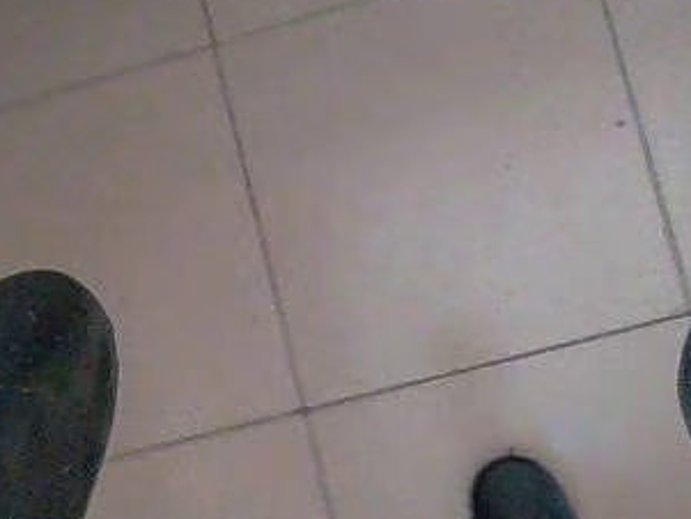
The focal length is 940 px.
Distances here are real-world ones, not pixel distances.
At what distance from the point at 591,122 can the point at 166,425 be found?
1.299 feet

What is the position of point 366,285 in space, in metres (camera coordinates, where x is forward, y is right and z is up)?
(0.700, 0.016, -0.021)

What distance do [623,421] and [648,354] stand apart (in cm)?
5.2

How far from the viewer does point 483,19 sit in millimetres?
704

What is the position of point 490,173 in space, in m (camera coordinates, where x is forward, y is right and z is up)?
(0.693, 0.109, 0.064)

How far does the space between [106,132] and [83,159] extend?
29 millimetres

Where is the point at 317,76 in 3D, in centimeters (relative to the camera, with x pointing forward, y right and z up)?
(72.1, -2.1, 14.1)

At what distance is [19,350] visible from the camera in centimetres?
8.3

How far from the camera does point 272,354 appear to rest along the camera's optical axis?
703 millimetres

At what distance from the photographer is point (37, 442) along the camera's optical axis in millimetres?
77

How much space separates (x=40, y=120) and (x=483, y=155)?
1.178 feet

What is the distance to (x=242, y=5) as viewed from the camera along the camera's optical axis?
0.737 metres

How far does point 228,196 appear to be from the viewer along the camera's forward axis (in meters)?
0.720

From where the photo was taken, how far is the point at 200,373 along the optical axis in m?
0.710

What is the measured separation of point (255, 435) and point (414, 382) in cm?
12.8

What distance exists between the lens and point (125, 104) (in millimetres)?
741

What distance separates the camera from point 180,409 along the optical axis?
2.326ft

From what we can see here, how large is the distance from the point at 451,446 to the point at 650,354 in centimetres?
16.1
